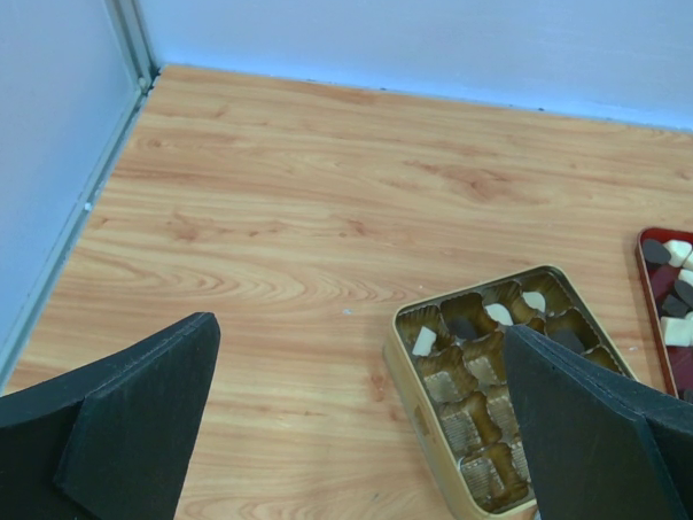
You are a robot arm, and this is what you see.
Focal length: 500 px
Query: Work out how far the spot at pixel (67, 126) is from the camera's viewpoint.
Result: It's roughly 22.1 inches from the lens.
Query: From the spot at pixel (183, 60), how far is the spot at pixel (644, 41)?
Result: Best guess: 24.1 inches.
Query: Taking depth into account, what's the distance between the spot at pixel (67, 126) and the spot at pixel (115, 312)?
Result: Straight line: 9.2 inches.
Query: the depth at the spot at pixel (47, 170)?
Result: 21.0 inches from the camera.
